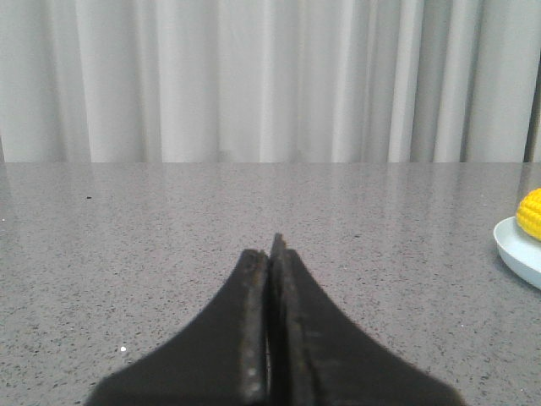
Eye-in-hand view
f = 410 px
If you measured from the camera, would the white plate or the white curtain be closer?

the white plate

